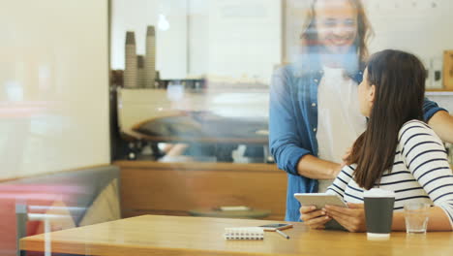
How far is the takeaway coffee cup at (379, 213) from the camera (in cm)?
271.2
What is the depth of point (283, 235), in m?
2.769
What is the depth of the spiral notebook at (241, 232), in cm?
270.6
